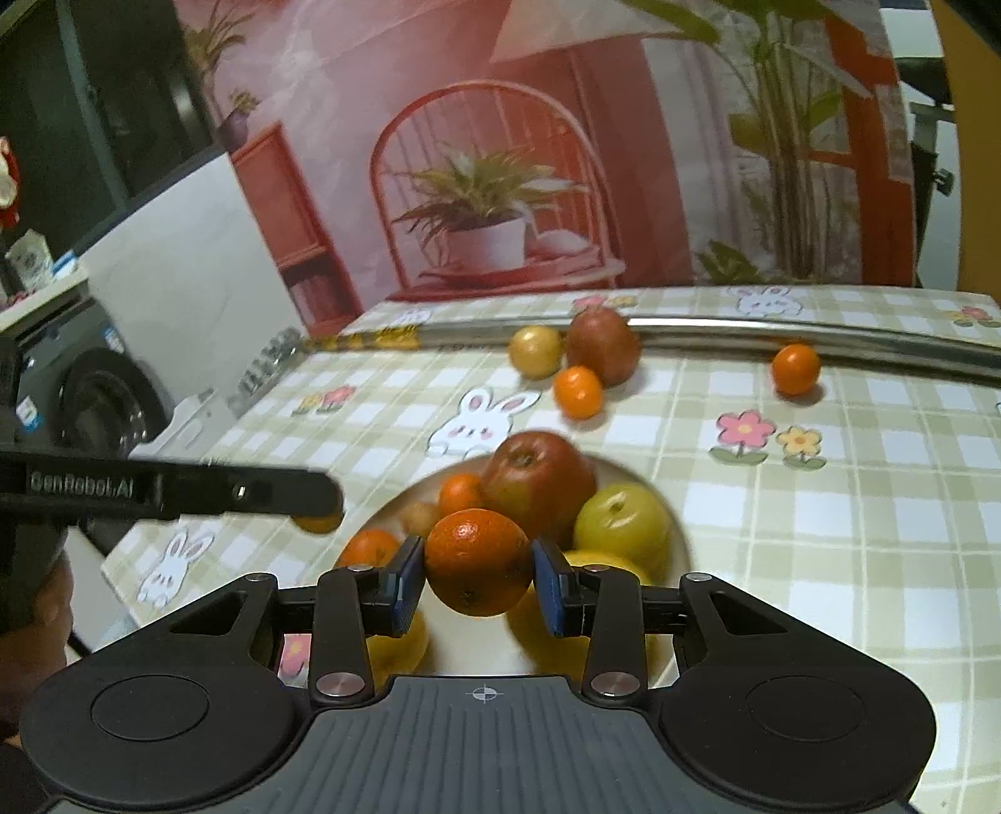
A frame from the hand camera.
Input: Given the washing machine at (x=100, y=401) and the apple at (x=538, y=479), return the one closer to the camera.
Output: the apple
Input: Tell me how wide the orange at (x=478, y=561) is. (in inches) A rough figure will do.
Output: approximately 1 in
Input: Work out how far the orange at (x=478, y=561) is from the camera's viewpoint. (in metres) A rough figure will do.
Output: approximately 0.12 m
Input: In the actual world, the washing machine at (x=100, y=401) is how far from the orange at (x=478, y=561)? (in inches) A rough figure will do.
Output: approximately 66 in
